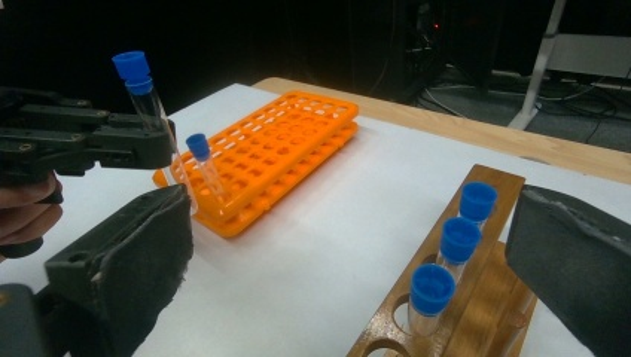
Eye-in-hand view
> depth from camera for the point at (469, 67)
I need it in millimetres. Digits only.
1697
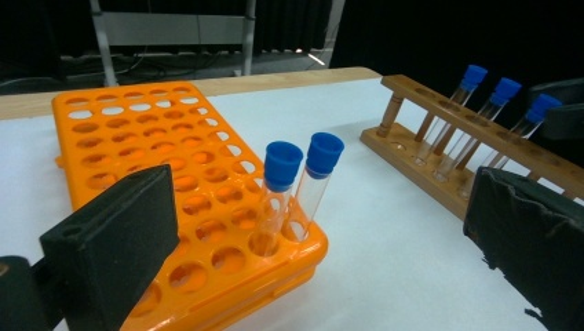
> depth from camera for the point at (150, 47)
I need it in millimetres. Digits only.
1927
